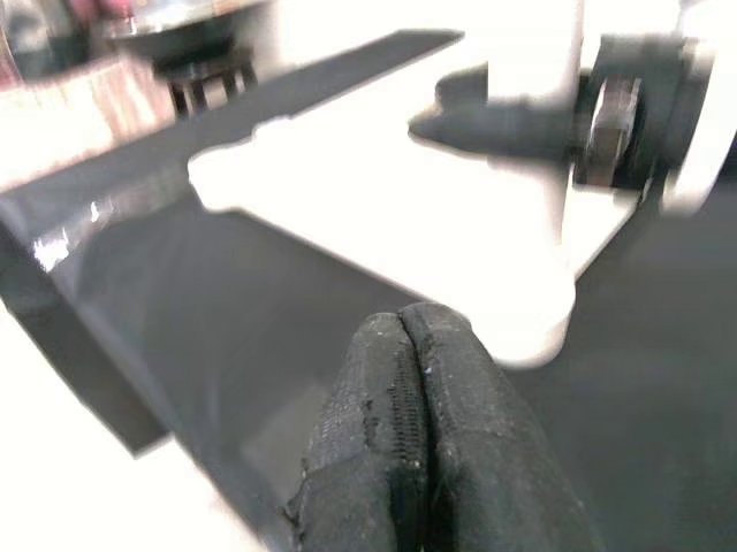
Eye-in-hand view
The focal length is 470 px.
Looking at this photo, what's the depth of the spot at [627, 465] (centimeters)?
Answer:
About 21.9 centimetres from the camera.
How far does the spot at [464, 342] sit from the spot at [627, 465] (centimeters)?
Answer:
Estimated: 19.0 centimetres.
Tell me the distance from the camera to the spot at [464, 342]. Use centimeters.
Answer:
7.8 centimetres or so.
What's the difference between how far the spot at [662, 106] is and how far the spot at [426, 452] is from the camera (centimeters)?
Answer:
My estimate is 9.9 centimetres.
